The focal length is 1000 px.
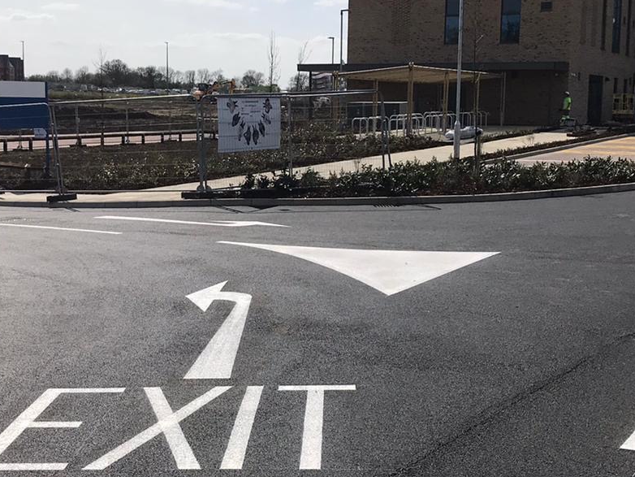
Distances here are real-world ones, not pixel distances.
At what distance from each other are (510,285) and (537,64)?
45026 millimetres

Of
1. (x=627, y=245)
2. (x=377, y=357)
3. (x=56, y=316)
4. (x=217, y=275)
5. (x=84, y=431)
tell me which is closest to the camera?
(x=84, y=431)

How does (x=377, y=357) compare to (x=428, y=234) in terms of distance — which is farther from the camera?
(x=428, y=234)

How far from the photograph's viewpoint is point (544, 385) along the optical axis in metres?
7.12

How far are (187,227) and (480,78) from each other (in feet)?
130

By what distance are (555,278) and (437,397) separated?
4.84 m

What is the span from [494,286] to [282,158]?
19.9 metres

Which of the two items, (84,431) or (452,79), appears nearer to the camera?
(84,431)

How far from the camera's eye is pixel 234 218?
17.6 meters

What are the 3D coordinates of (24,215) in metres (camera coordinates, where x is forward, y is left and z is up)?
(19.40, 5.69, 0.44)

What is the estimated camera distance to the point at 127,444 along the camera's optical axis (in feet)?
19.7

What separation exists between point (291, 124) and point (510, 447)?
16.6m

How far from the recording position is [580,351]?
8.03m

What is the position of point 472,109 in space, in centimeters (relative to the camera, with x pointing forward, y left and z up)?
(5716, -884, 737)

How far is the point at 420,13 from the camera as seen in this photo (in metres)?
59.1

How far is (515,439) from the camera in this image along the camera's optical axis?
6.01m

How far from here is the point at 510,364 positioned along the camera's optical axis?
7.68m

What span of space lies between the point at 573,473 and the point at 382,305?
4506 mm

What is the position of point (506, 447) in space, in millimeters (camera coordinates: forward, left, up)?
(5873, -1111, -1228)

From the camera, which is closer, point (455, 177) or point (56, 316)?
point (56, 316)

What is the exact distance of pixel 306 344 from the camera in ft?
27.4

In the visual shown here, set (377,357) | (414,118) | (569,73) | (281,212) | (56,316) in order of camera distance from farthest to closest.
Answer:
1. (569,73)
2. (414,118)
3. (281,212)
4. (56,316)
5. (377,357)

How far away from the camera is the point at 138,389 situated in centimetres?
711
